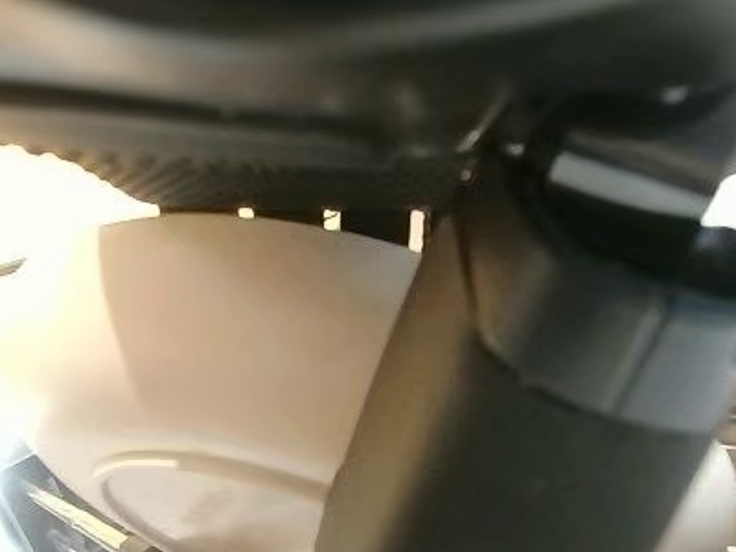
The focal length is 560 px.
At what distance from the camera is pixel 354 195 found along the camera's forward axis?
0.250ft

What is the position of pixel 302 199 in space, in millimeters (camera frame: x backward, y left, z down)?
(-81, 9, -10)

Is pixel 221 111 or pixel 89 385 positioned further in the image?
pixel 89 385

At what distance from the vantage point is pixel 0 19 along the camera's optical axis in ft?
0.156

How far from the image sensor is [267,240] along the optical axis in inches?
3.57

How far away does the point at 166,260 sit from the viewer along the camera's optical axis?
0.093 m

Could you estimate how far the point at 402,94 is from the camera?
2.04 inches

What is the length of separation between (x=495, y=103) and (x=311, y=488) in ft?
0.207

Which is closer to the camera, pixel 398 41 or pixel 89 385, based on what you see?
pixel 398 41

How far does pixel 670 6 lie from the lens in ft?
0.147

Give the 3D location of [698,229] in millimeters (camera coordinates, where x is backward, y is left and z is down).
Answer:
(-51, -29, -4)

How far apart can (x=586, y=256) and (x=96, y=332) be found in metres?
0.084

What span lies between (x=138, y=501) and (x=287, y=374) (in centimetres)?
4.8

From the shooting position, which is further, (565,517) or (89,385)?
(89,385)

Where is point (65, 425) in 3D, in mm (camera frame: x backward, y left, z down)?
(-103, 58, 28)

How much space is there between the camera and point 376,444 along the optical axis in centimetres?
6.2

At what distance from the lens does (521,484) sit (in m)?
0.052

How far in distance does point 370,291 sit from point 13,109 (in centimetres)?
4.9

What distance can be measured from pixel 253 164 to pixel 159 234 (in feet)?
0.112

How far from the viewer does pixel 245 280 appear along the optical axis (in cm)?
9.0

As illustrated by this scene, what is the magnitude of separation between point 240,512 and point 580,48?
0.088 m
